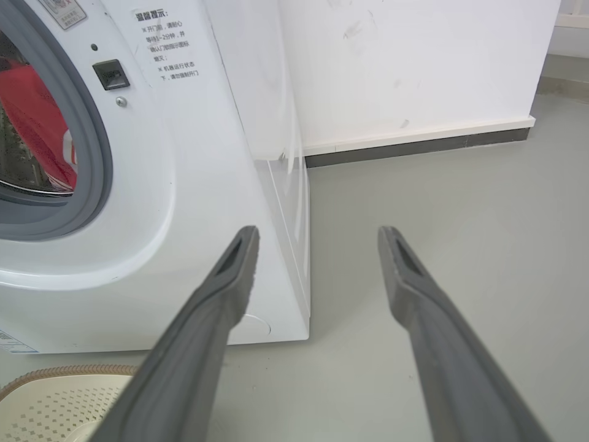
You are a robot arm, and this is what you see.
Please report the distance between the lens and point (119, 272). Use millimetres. Estimated at 419 mm.
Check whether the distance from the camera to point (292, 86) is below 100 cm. Yes
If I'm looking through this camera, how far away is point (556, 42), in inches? The camera is 42.1 in from point (556, 42).
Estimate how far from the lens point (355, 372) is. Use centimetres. 50.5 cm.
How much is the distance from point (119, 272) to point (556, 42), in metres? It comes to 1.605 m.
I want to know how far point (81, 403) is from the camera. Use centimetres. About 48.1 cm.
